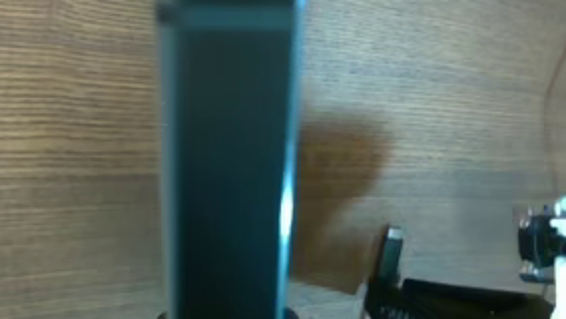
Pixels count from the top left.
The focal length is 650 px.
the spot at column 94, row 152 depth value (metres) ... 0.270
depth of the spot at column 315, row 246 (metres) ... 0.359
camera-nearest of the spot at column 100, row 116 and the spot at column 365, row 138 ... spot at column 100, row 116
